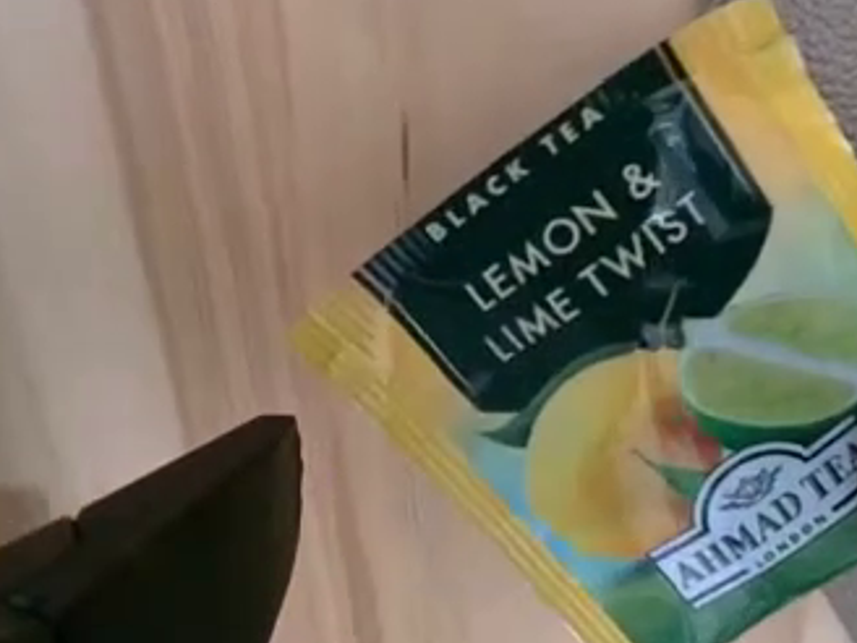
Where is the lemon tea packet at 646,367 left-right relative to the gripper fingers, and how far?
Right by 0.5 cm.
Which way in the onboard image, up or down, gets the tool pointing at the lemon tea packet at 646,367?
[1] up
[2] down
1
